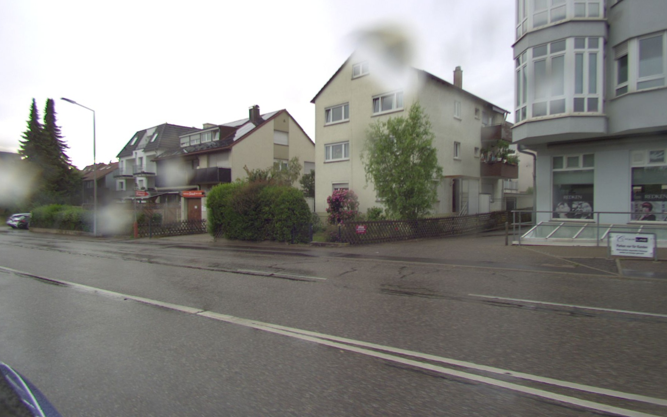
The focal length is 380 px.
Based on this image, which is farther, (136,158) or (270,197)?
(136,158)

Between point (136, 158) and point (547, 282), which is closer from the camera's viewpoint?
point (547, 282)

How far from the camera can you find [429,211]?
18.5 m

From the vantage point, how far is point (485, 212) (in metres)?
26.8

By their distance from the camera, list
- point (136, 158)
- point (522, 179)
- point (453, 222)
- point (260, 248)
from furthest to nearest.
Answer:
point (136, 158)
point (522, 179)
point (453, 222)
point (260, 248)

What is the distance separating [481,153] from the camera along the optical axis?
29.1 m

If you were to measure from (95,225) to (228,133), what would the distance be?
14.9 m

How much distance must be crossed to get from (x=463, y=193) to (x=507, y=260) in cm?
1739

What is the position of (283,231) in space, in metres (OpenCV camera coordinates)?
(-2.12, 0.92, 15.85)

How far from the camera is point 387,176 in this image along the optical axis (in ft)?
58.4

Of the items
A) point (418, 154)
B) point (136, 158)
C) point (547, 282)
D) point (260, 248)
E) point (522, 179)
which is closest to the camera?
point (547, 282)

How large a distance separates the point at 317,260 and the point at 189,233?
54.7 feet

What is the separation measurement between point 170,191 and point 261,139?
485 inches

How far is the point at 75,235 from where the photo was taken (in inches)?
1089

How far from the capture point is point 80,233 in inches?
1069

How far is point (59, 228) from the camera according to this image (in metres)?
29.4

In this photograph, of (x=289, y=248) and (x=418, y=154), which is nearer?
(x=289, y=248)

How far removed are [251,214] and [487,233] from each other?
539 inches

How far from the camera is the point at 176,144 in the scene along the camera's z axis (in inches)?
1829

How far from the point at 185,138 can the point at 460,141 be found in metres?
27.9

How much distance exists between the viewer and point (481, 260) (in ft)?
33.5

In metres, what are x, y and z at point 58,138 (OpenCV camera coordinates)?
(-42.86, -10.63, 58.43)

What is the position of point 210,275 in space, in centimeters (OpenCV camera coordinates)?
(-600, 317, 1845)
